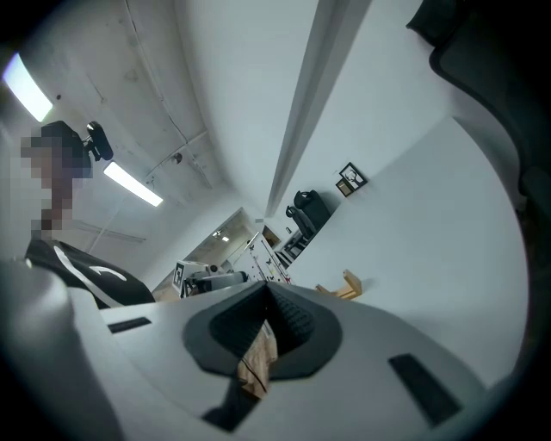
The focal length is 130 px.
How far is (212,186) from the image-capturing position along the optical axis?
3105 mm

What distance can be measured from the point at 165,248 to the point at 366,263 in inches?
146.15

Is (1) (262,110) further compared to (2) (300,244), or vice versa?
(2) (300,244)

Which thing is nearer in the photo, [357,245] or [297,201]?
[357,245]

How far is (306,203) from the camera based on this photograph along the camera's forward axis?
1372 mm

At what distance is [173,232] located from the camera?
2.719m

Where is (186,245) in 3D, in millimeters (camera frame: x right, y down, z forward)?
(-2042, 626, 2705)

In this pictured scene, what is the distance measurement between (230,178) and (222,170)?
28.0 centimetres

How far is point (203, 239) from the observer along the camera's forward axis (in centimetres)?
281.3

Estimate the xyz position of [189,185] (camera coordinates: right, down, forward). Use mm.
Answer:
(-1909, -771, 2640)

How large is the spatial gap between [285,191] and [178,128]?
172.7 centimetres

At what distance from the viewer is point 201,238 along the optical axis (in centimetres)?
281.4

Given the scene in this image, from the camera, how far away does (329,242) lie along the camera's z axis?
2.042ft

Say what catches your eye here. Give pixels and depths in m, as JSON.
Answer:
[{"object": "holder", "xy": [353, 284], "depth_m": 0.227}]

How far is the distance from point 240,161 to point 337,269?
1.841 metres

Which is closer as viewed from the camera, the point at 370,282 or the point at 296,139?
the point at 370,282

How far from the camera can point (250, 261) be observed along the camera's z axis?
207 millimetres

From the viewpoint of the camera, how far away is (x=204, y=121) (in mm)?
1574
